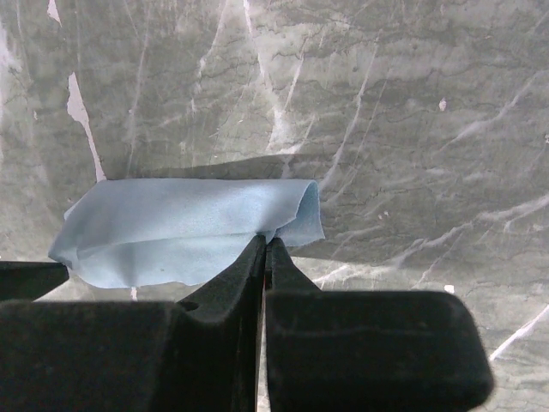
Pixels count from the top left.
[request] i need the depth for pixel x=49, y=55
Answer in cm.
[reply] 14.1 centimetres
[request] Which is farther from the spot the photo was taken from, pixel x=15, y=182 or pixel x=491, y=208?
[reply] pixel x=15, y=182
[request] What is the direct line distance between pixel x=15, y=182 and pixel x=477, y=212, in cm?
[reply] 22.3 centimetres
[request] What distance is there between pixel x=491, y=208 and pixel x=97, y=130, in cm?
[reply] 16.5 centimetres
[request] What's the distance to pixel x=97, y=130 from the camera position, in cm?
[reply] 15.1 centimetres
[request] What distance separates pixel x=477, y=212 from the camera, in cm?
[reply] 12.2 centimetres
[request] Estimate the camera's range to pixel x=266, y=164. Answer in cm.
[reply] 13.6 centimetres
